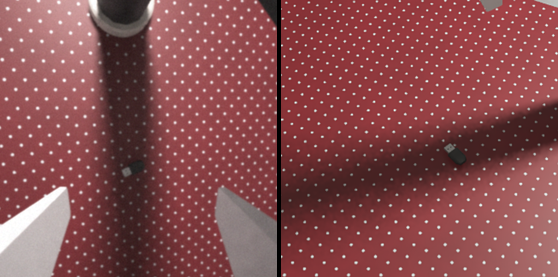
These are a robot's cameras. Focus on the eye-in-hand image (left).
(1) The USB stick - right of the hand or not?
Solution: No
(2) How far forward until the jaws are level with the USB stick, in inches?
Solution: 9.1 inches
